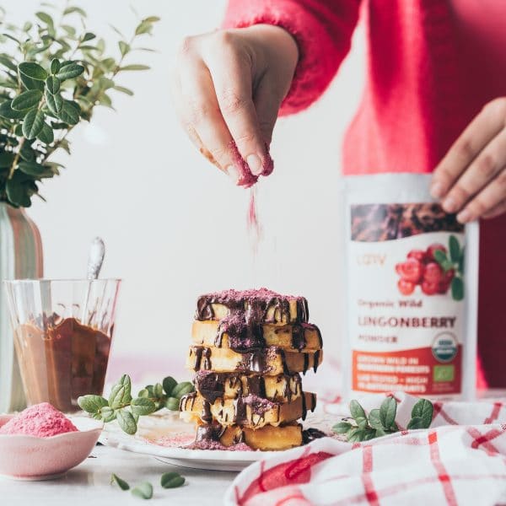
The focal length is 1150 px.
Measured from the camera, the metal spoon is 1.019 m away.
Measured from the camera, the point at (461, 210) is 1.071 m away.
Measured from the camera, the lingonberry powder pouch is 1.060 m away.
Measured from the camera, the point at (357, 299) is 1.083 m away.
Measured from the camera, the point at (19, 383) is 0.998 m away.
